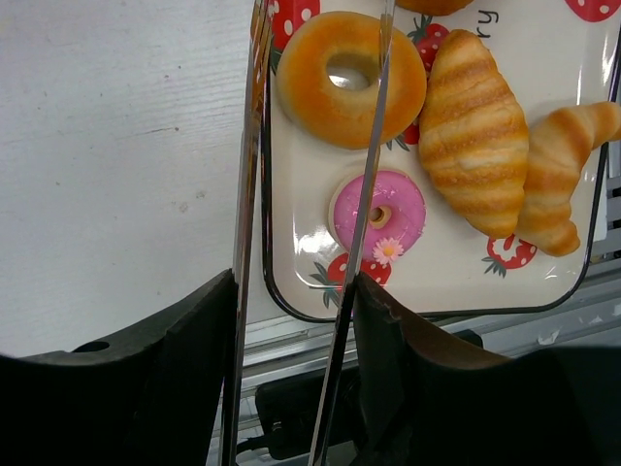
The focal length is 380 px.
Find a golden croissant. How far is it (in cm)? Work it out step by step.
Location: (473, 145)
Endpoints: (471, 224), (477, 36)
Apparent size = √((477 − 471)² + (224 − 36)²) = 188 px
Physical size ≈ 12.4 cm
Depth = focal length × physical size / apparent size = 380 × 12.4 / 188 = 25.1 cm
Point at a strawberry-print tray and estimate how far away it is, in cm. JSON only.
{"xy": [553, 48], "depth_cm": 28.4}
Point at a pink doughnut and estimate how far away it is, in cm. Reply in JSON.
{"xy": [398, 203], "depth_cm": 25.9}
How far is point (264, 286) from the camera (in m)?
0.297
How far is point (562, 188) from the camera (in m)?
0.264
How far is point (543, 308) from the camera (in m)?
0.314
